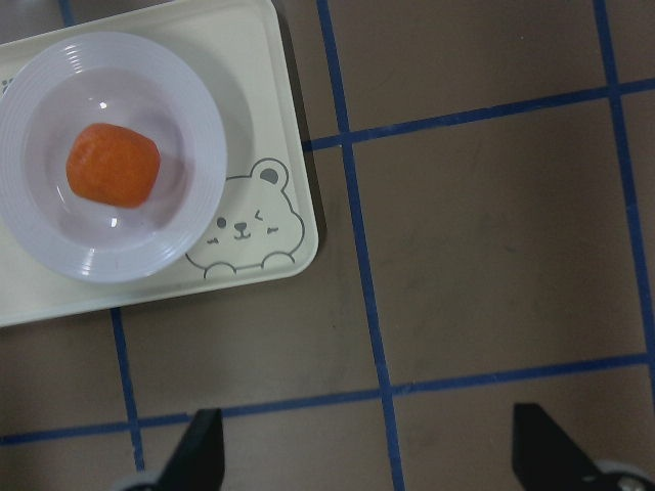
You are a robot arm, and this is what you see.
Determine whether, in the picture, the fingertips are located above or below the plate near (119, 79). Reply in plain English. In the picture, the fingertips are below the plate near (119, 79).
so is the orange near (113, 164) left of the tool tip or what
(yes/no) yes
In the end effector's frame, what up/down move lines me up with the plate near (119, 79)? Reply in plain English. The up/down move of the end effector in its own frame that lines it up with the plate near (119, 79) is 18.0 centimetres up.
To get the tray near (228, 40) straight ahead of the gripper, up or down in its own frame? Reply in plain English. In the end effector's frame, the vertical direction toward the tray near (228, 40) is up.
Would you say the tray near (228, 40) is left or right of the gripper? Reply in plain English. With the gripper as reference, the tray near (228, 40) sits to the left.
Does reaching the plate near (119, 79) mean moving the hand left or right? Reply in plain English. With respect to the fingers, the plate near (119, 79) is located on the left.
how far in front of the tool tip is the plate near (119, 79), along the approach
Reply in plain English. Projected onto the approach axis, the distance from the fingertips to the plate near (119, 79) comes to 30.1 centimetres.
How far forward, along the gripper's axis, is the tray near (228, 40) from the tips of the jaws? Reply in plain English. Depth-wise, along the approach, the tray near (228, 40) lies in front of the fingers by 30.3 centimetres.
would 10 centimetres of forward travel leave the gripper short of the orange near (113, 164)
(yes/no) yes
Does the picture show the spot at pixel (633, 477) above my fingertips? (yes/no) No.
